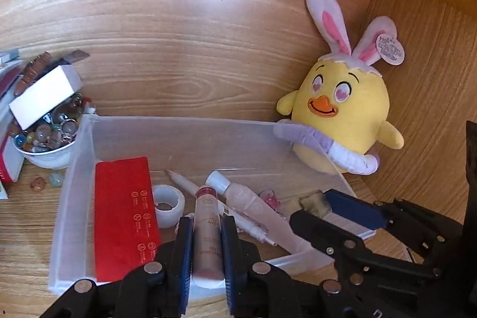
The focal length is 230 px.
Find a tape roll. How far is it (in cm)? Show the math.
Position in the image: (163, 193)
Endpoints: (166, 184), (173, 226)
Span in the image = √((173 − 166)² + (226 − 184)²) = 43 px
Real span ≈ 4.0 cm
Depth = focal length × real span ÷ span in the image = 230 × 4.0 ÷ 43 = 21.4 cm
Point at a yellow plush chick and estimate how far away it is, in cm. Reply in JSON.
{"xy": [342, 98], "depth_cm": 24.8}
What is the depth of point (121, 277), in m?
0.14
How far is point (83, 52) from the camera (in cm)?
20.4
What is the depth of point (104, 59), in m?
0.24
